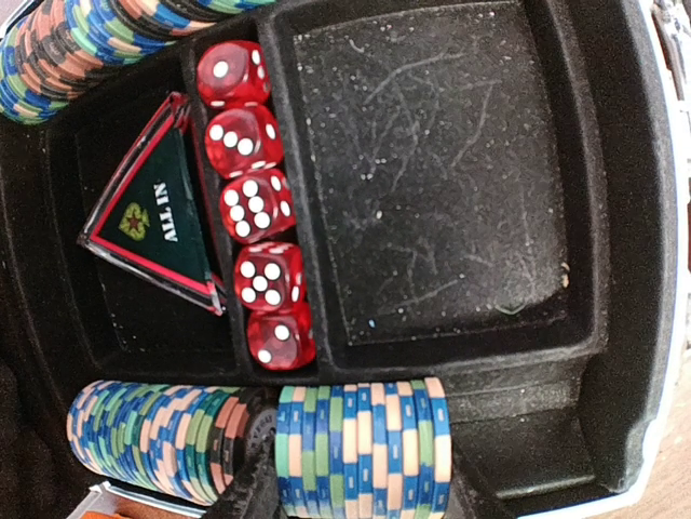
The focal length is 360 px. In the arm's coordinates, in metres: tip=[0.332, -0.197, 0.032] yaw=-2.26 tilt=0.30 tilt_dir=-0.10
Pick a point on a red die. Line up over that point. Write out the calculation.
Red die: pixel (231, 69)
Going straight down, the gripper lands at: (359, 455)
Gap right in the image ≈ -0.033 m
Gap up in the image ≈ 0.104 m
Image right, in the arm's axes = (cos(yaw), sin(yaw)) = (cos(-2.26), sin(-2.26)) = (-0.636, -0.772)
Image up, in the arm's axes = (-sin(yaw), cos(yaw)) = (0.772, -0.636)
Move = gap right * image right + gap up * image up = -0.033 * (-0.636, -0.772) + 0.104 * (0.772, -0.636) = (0.101, -0.041) m
New position = tip + move = (0.332, -0.197) + (0.101, -0.041) = (0.433, -0.238) m
Distance to move = sqrt(0.101^2 + (-0.041)^2) = 0.109 m
Lined up before the move (within 0.02 m)? 0.109 >= 0.02, so no
